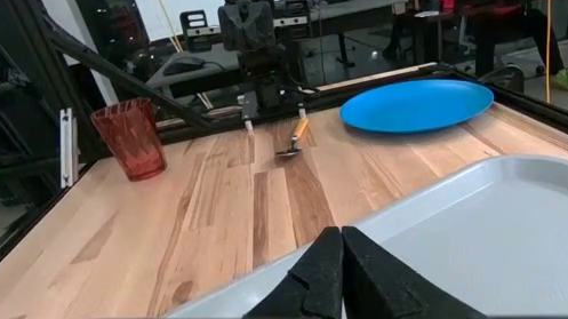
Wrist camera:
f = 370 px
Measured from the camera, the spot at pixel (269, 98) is 728mm away.
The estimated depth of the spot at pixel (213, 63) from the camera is 1082mm.
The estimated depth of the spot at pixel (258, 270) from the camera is 311mm.
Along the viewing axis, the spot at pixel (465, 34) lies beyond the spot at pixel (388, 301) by 3210mm.
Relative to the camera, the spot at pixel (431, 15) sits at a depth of 2210mm.
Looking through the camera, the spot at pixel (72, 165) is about 676mm away.
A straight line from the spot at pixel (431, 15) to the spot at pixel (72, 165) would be 2169mm long.
